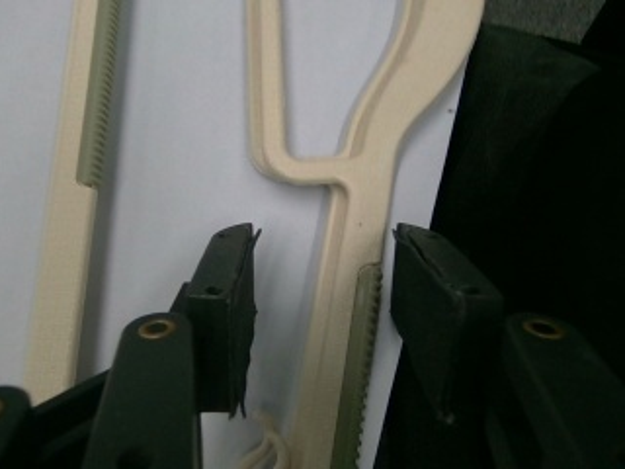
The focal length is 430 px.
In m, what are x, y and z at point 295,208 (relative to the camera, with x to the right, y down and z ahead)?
(-0.005, -0.007, 0.120)

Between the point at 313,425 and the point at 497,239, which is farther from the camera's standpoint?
the point at 497,239

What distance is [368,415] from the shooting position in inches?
4.19

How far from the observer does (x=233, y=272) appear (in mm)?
77

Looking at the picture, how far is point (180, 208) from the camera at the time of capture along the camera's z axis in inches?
4.67

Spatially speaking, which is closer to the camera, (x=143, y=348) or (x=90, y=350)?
(x=143, y=348)

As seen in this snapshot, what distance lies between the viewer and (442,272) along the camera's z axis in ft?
0.262

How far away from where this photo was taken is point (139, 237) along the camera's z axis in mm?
116

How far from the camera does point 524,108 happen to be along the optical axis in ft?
0.758

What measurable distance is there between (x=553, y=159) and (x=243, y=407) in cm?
18.2

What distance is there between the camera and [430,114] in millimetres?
130

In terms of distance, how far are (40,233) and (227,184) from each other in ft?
0.181

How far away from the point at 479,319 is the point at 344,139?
2.77 inches

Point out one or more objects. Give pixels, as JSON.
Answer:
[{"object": "hanger", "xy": [350, 264]}]

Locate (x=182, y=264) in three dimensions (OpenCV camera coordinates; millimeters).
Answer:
(-36, 8, 114)

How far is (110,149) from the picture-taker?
123 mm

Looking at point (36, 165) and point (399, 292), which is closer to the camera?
point (399, 292)

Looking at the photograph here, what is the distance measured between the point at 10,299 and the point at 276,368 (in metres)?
0.075
